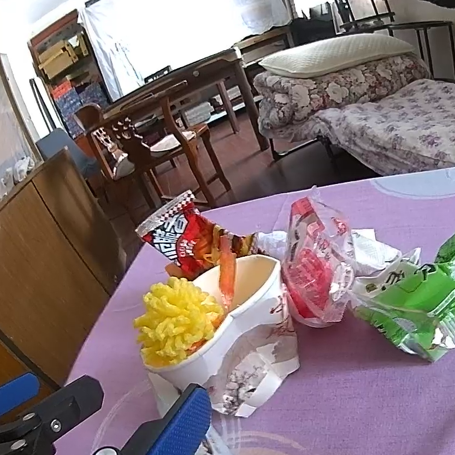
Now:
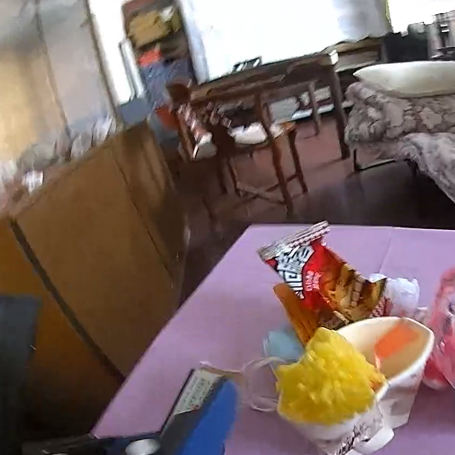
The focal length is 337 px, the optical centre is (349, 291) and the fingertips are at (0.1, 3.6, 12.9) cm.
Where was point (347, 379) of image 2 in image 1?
[175, 313]
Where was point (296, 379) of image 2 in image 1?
[142, 324]
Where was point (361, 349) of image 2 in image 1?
[209, 290]
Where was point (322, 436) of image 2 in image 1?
[180, 380]
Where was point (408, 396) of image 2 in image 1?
[287, 338]
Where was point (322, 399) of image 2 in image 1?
[157, 335]
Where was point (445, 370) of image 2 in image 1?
[308, 301]
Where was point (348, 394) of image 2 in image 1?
[179, 326]
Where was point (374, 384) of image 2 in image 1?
[212, 315]
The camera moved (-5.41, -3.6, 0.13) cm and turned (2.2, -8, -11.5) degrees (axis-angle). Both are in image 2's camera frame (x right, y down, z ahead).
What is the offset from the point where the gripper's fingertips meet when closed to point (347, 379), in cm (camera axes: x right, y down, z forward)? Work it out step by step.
Same point in image 1: (175, 313)
Lens distortion: too large to triangulate
Estimated depth ≈ 13.8 cm
Right of the camera = (x − centre x) × depth / focal length = (347 − 349) × 13.8 / 337 = -0.1 cm
Down from the camera = (y − centre y) × depth / focal length = (379 − 291) × 13.8 / 337 = 3.6 cm
Offset = (right, down, depth) − fingertips = (-0.1, 3.6, 13.8) − (0.1, 3.6, 12.9) = (-0.2, 0.0, 0.9) cm
Would the fingertips close on that exact spot? maybe
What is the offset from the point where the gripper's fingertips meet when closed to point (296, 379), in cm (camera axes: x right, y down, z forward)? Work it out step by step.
Same point in image 1: (142, 324)
Lens distortion: too large to triangulate
Estimated depth ≈ 14.6 cm
Right of the camera = (x − centre x) × depth / focal length = (296 − 349) × 14.6 / 337 = -2.3 cm
Down from the camera = (y − centre y) × depth / focal length = (379 − 291) × 14.6 / 337 = 3.8 cm
Offset = (right, down, depth) − fingertips = (-2.3, 3.8, 14.6) − (0.1, 3.6, 12.9) = (-2.4, 0.2, 1.7) cm
Would the fingertips close on that exact spot? no
